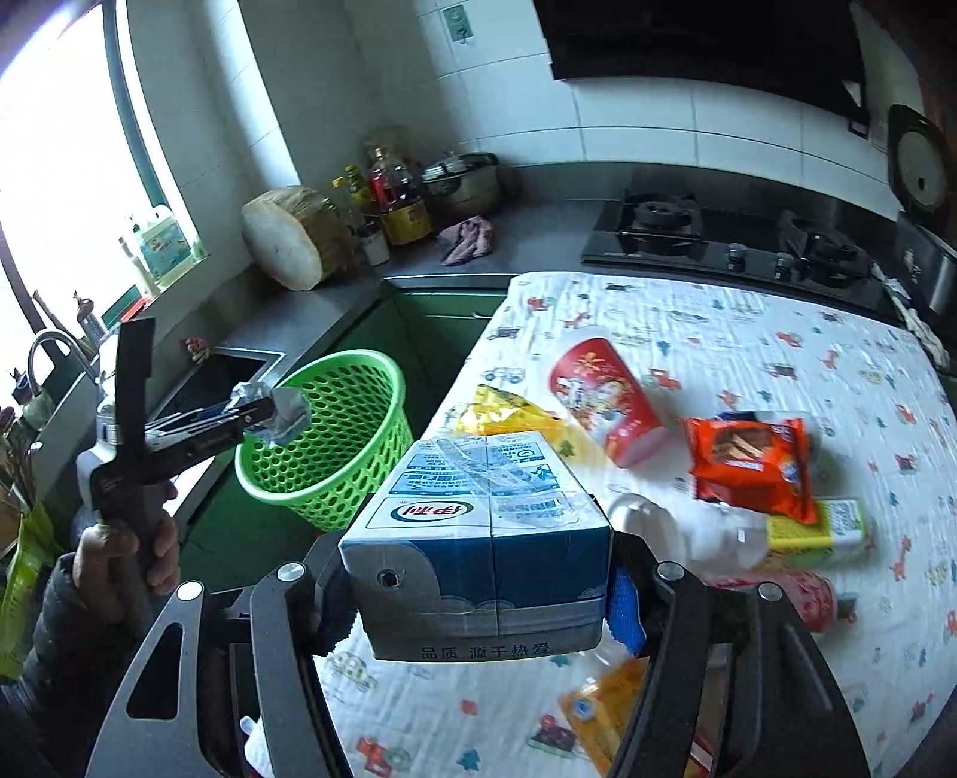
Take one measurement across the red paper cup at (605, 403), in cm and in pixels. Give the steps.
Real span ~ 6.3 cm
Edge pixels: (578, 423), (638, 382)
Span in the image = sqrt((638 - 578)**2 + (423 - 382)**2) = 73 px
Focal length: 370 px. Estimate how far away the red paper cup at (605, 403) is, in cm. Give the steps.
Distance from the camera = focal length * real span / span in the image = 370 * 6.3 / 73 = 31.9 cm
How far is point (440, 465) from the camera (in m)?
0.133
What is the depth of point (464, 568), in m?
0.077
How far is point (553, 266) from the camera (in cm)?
65.5
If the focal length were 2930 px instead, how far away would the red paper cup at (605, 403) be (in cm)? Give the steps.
Distance from the camera = focal length * real span / span in the image = 2930 * 6.3 / 73 = 252.9 cm
